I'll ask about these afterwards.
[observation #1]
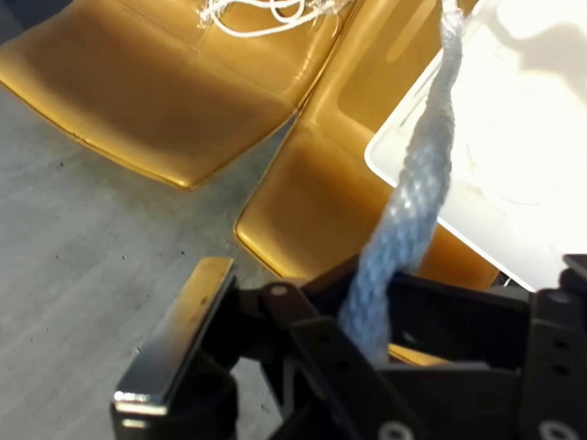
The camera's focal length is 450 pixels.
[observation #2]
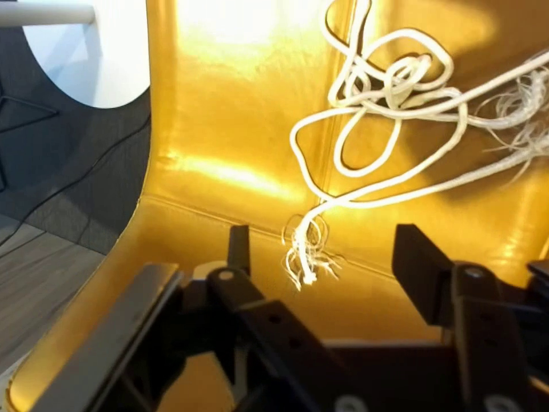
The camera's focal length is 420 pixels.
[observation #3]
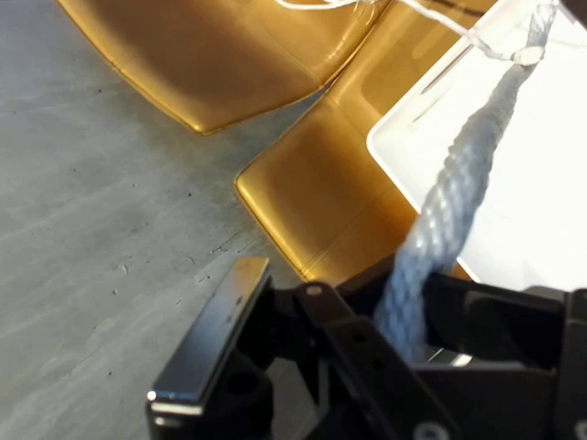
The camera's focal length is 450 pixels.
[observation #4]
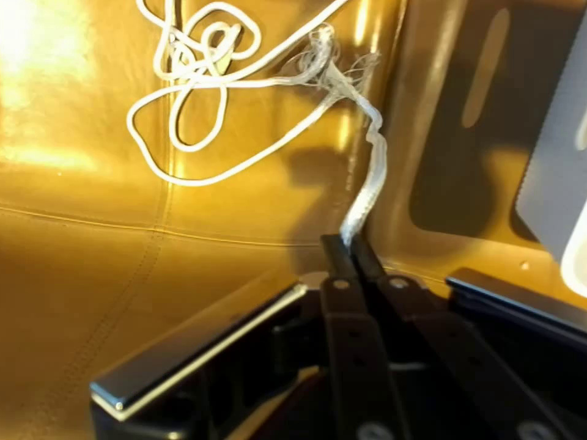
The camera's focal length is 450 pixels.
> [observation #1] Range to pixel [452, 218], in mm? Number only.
632
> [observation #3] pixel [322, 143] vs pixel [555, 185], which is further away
pixel [322, 143]
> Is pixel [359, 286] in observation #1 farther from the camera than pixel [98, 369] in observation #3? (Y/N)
N
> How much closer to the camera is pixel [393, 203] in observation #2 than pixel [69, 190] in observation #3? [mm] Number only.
219
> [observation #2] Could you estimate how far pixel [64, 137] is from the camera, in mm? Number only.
1531
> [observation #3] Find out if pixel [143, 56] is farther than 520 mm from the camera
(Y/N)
Y
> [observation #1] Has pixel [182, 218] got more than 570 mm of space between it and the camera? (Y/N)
Y
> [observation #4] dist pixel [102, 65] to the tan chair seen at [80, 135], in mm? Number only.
76
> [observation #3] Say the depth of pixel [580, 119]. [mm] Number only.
607
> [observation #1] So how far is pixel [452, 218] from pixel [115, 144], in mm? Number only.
473
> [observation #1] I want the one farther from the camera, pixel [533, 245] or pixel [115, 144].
pixel [533, 245]
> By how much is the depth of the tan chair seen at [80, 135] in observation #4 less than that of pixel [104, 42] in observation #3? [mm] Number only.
222
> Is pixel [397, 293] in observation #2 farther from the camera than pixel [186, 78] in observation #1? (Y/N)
N
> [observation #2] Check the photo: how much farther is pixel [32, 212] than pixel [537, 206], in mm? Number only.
1351
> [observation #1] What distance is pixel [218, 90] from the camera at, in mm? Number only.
730
